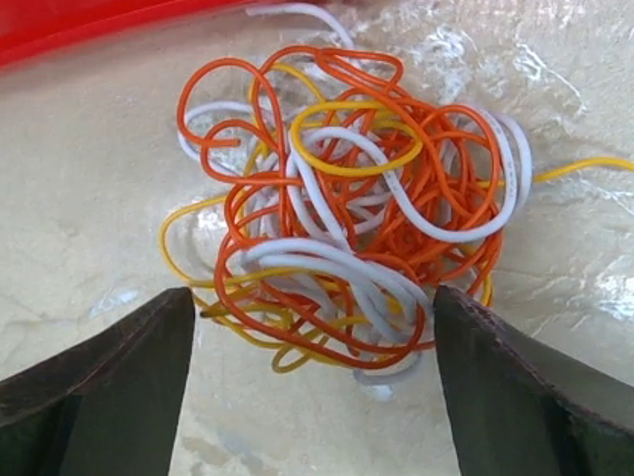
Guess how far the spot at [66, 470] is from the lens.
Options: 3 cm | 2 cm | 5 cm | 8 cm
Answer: 8 cm
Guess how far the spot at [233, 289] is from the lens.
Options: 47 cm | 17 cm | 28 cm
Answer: 17 cm
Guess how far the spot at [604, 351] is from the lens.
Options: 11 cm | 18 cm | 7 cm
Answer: 18 cm
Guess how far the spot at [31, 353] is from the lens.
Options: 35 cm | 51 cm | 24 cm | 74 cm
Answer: 24 cm
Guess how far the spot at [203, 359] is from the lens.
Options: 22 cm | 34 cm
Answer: 22 cm
